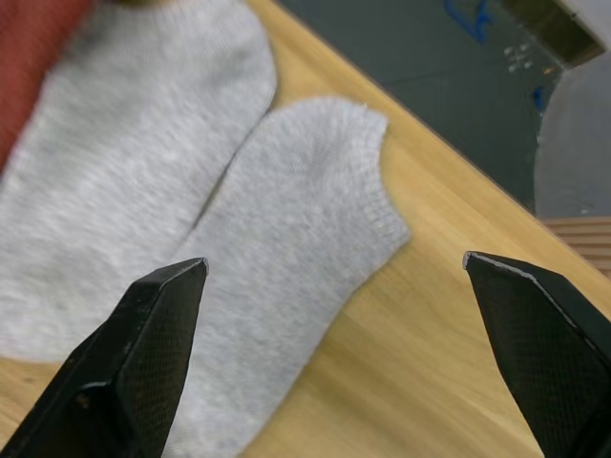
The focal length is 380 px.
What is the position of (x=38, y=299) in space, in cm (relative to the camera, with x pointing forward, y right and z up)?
(15.8, -11.5, -3.2)

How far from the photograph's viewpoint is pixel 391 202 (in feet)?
0.616

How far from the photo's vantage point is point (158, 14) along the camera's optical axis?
0.163m

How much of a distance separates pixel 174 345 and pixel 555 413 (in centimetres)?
7.6

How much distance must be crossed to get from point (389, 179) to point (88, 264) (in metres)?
0.144

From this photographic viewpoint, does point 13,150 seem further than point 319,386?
No

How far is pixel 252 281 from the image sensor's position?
175 mm

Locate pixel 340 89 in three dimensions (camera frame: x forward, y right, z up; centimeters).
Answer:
(18.0, 1.6, 6.6)

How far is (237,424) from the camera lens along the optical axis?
0.174m

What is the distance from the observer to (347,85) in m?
0.180

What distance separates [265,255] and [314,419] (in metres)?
0.086

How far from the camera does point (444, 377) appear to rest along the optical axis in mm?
194

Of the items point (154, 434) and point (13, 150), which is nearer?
point (154, 434)

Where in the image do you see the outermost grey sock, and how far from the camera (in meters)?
(285, 276), 0.178 meters

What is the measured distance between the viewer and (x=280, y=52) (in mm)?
174

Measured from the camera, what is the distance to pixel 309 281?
7.09 inches

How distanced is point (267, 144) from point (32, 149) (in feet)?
0.322

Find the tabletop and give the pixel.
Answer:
(449, 381)

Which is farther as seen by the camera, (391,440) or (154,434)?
(391,440)
